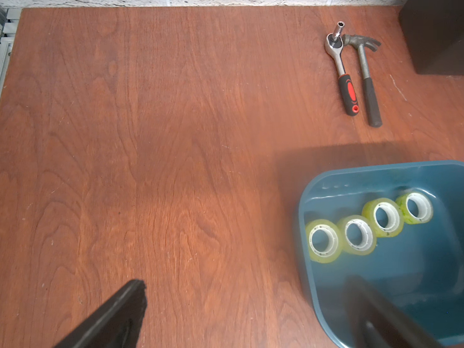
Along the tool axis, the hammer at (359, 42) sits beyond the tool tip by 36.3 centimeters.
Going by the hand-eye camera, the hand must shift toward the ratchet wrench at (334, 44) up.
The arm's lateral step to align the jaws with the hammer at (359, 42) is 19.9 centimeters right.
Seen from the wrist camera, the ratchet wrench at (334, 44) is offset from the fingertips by 15.2 centimeters right.
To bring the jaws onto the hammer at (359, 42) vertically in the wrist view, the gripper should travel 9.7 centimeters up.
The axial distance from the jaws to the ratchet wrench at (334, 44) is 35.5 centimeters.
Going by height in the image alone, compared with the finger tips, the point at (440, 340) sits lower.
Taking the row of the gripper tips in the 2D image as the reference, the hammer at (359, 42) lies above it.
